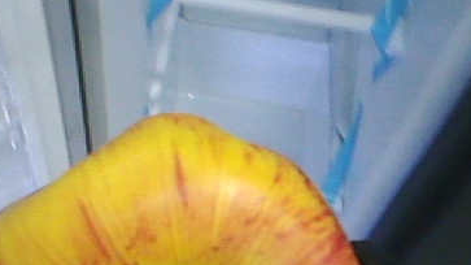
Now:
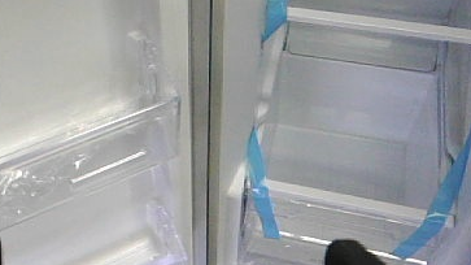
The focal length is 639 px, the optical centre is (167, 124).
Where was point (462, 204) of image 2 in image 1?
[351, 184]
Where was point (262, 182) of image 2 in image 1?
hidden
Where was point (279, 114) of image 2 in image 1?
[179, 81]
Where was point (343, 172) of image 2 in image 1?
hidden
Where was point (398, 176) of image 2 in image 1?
[296, 143]
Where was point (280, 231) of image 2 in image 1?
hidden
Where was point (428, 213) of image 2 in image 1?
hidden
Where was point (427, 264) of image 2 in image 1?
hidden
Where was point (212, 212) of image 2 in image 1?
hidden
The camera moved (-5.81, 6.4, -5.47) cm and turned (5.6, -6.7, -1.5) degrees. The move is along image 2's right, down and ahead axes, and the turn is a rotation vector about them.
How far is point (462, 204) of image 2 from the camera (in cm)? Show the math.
Same point in image 1: (351, 184)
Lens distortion: small
With the camera's turn undone = (351, 184) rotated by (-5.6, 6.7, 1.5) degrees = (436, 258)
Shift in y = 258 − 204 = 54 px
Pixels from centre = 258 − 124 = 134 px
Depth = (focal length × move down − pixels from centre × move ahead) ÷ shift = (639 × 6.4 − 134 × (-5.47)) ÷ 54 = (4089.6 − (-732.98)) ÷ 54 = 4822.58 ÷ 54 = 89.3 cm
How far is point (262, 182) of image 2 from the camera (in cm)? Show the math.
Same point in image 1: hidden, so can't triangulate
Estimated depth ≈ 94.8 cm
